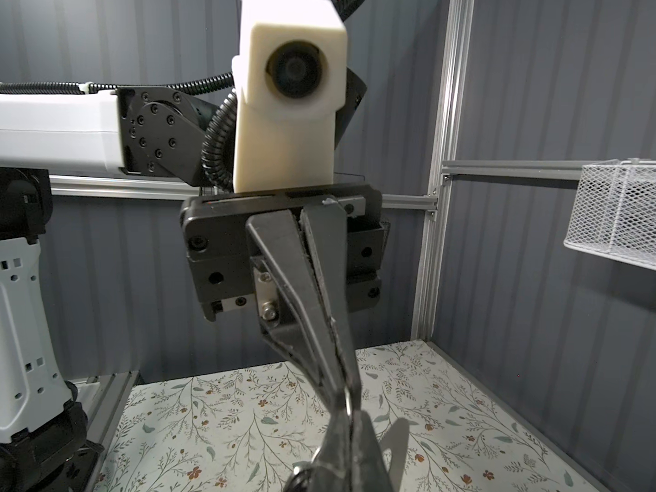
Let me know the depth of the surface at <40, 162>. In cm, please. 28.7 cm.
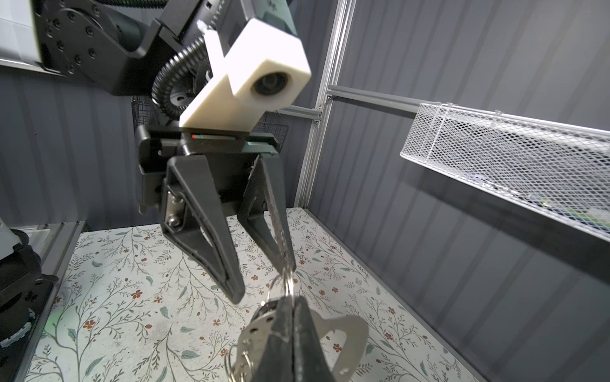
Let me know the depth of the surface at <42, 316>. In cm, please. 37.4 cm.
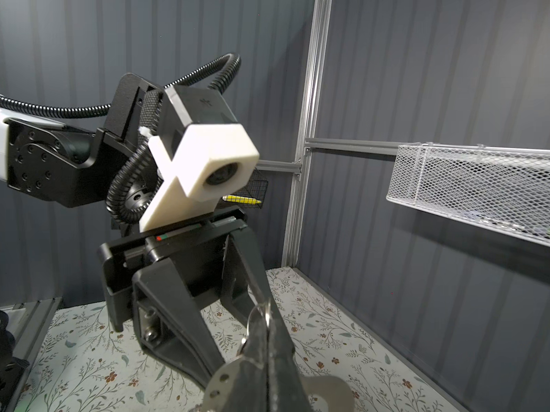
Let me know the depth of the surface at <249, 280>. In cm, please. 15.2 cm.
